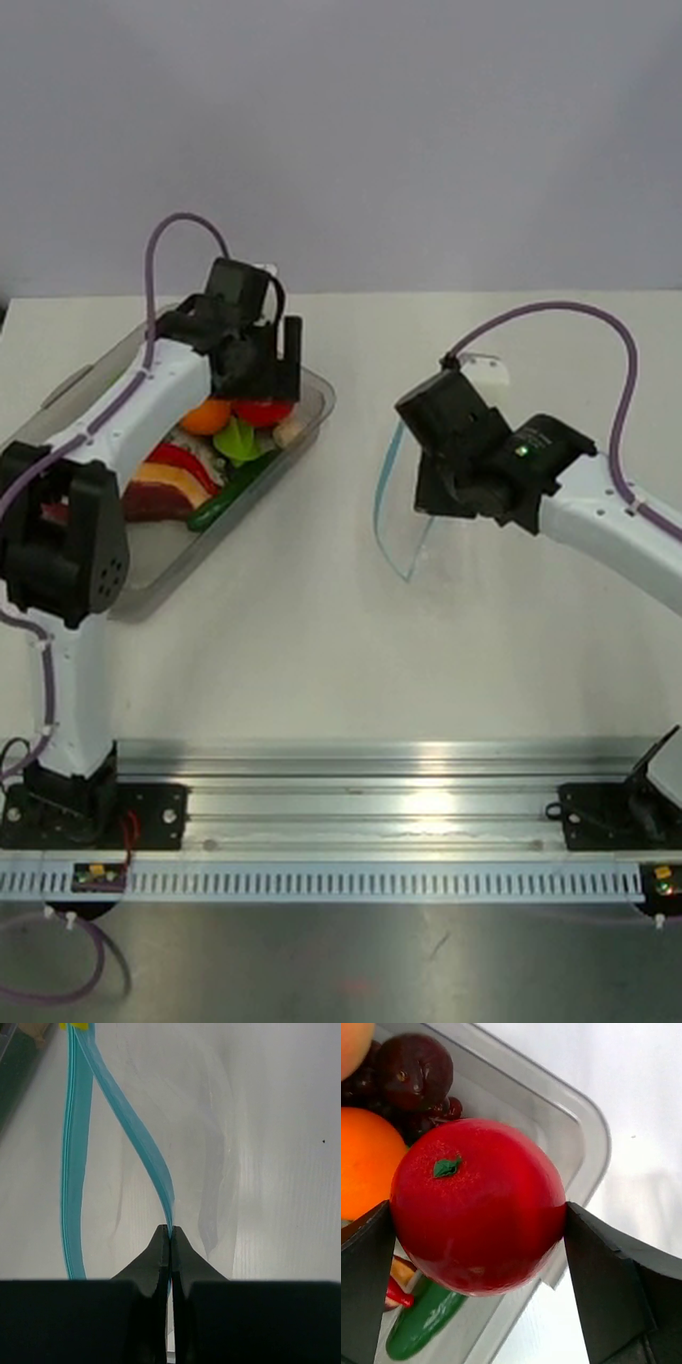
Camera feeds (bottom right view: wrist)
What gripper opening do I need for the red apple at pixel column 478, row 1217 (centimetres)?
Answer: 7.2 cm
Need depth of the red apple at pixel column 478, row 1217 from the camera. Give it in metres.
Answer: 0.112 m
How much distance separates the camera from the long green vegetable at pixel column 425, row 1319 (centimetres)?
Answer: 26.1 cm
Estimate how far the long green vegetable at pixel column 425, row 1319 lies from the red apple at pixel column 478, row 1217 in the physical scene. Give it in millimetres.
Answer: 189 mm
